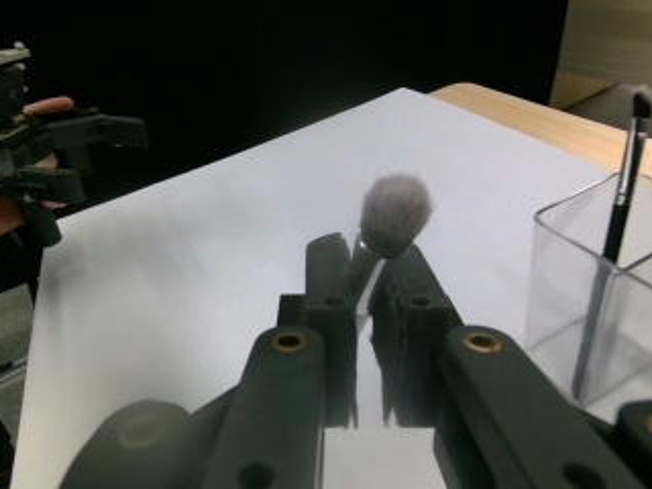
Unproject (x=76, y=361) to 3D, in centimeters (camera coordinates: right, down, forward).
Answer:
(-19.0, 8.9, 33.2)

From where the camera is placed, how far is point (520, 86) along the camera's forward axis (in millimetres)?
1195

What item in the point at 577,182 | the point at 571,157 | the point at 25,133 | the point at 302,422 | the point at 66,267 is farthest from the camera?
the point at 66,267

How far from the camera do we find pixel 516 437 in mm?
49

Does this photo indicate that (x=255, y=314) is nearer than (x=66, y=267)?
Yes

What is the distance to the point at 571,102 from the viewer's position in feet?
5.945

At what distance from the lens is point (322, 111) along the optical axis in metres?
0.911

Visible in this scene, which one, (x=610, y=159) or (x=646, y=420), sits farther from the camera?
(x=610, y=159)

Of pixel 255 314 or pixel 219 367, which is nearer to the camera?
pixel 219 367

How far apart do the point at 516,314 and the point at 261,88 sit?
2.235 ft

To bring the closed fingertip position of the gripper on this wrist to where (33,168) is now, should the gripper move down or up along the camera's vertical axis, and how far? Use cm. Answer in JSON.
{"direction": "up", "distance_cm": 5.8}

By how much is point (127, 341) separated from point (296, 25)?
2.189ft

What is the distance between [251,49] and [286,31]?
7.3 cm

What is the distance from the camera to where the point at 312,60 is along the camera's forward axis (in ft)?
2.784

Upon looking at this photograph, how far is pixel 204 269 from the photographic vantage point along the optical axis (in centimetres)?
38.9

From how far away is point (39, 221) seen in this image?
0.367 metres

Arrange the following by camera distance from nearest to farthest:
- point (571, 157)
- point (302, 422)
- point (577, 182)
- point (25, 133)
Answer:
point (302, 422)
point (25, 133)
point (577, 182)
point (571, 157)

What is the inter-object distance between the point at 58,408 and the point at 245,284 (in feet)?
0.512

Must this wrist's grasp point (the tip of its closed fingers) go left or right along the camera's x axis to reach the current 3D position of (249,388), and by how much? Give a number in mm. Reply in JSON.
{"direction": "left", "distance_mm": 17}

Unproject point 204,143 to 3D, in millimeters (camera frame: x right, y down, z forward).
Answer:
(-225, -188, 818)

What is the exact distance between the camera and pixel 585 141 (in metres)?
0.463

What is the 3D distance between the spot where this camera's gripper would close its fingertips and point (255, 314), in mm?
233

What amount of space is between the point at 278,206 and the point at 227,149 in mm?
444

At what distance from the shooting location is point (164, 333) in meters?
0.337

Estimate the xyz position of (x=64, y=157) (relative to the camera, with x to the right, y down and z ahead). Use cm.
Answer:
(-23.3, -7.7, 38.7)

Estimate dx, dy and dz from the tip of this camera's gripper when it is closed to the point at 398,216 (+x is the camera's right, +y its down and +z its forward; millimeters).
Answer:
(4, -10, -44)

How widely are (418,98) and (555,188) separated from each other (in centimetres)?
26.1
